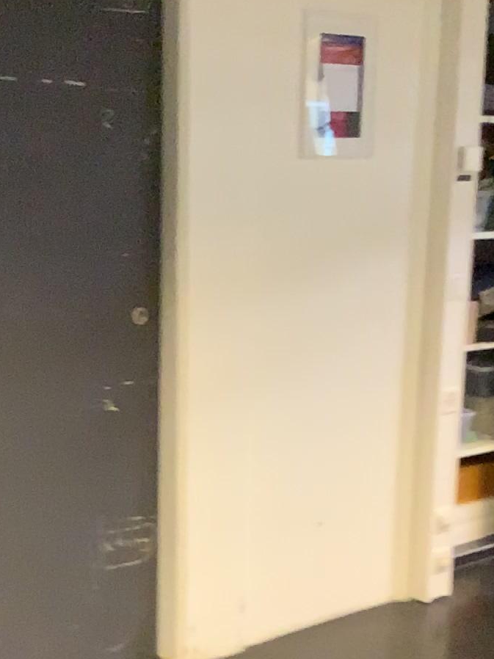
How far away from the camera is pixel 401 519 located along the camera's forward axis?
4027 millimetres

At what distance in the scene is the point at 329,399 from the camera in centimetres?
377

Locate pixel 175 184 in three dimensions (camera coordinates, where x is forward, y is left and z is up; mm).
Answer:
(3272, 196, 396)

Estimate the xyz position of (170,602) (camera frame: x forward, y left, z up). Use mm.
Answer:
(3406, 222, -802)

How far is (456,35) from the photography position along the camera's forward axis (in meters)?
3.91

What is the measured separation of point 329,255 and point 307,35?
0.65 m

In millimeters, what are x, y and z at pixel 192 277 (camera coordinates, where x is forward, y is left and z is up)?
(3334, 154, 144)

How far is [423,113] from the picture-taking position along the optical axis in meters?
3.89

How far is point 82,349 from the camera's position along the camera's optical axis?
10.3 feet

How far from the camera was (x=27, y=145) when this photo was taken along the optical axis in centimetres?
296

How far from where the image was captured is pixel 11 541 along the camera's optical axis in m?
3.03

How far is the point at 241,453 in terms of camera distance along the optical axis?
139 inches

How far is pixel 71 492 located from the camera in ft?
10.4
